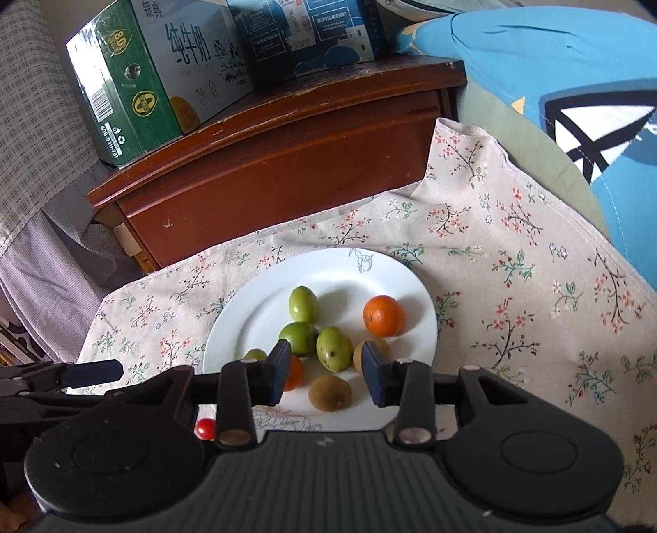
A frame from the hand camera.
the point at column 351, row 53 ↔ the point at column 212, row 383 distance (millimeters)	509
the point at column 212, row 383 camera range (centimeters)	8.6
